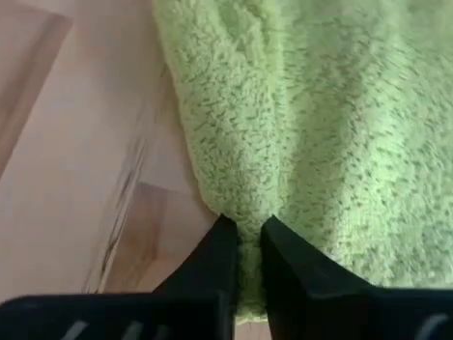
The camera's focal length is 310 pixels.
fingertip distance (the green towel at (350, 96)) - 0.065 m
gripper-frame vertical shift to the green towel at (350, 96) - up by 0.042 m
